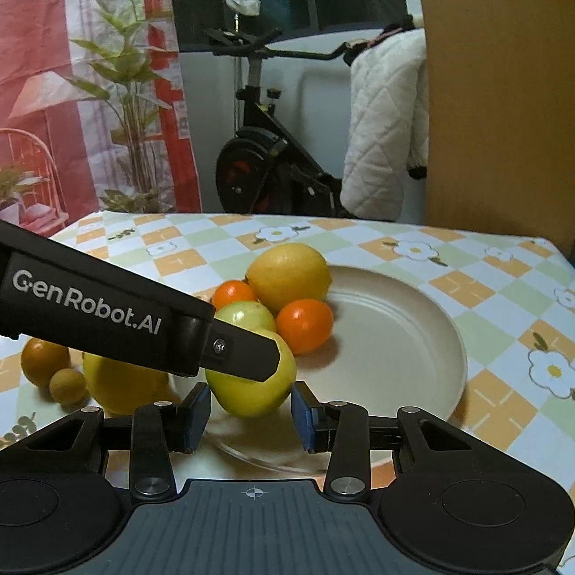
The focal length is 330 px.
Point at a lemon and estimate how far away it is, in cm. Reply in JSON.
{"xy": [291, 271], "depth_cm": 23.8}
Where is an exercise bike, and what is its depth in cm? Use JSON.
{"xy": [267, 173], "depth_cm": 118.5}
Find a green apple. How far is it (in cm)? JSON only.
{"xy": [252, 315], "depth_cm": 19.3}
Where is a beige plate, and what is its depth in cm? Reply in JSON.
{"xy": [393, 352], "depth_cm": 21.7}
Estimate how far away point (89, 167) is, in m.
0.885
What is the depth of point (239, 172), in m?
1.307
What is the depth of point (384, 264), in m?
0.332
